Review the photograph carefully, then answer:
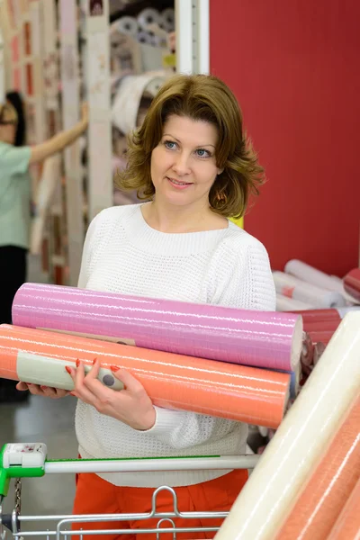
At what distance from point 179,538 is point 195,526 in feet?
0.15

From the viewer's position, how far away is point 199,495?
1.41 meters

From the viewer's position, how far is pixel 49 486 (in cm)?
319

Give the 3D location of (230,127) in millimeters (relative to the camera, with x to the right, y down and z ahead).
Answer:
(101, -284, 1406)

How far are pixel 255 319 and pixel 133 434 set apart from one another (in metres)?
0.38

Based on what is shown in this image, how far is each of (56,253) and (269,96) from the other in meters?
4.24

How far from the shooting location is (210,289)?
1.38 metres

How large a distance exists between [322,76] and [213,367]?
2042mm

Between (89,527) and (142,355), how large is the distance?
1.53 feet

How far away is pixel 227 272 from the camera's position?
138 centimetres

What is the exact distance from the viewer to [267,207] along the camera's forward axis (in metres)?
2.88

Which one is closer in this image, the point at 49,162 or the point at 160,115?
the point at 160,115

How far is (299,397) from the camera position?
1.12 meters

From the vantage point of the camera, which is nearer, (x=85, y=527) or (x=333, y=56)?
(x=85, y=527)

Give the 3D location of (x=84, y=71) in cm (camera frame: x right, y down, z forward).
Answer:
(-72, -149, 530)

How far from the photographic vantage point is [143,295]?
1417 mm

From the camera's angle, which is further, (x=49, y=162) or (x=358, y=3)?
(x=49, y=162)

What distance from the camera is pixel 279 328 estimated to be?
1.18 meters

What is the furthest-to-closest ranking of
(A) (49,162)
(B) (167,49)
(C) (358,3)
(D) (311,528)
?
(A) (49,162) → (B) (167,49) → (C) (358,3) → (D) (311,528)

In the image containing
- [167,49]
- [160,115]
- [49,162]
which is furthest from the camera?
[49,162]

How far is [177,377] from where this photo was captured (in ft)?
3.89

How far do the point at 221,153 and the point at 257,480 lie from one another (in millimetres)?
674

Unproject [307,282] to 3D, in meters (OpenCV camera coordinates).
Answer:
(0.51, 0.05, 2.85)
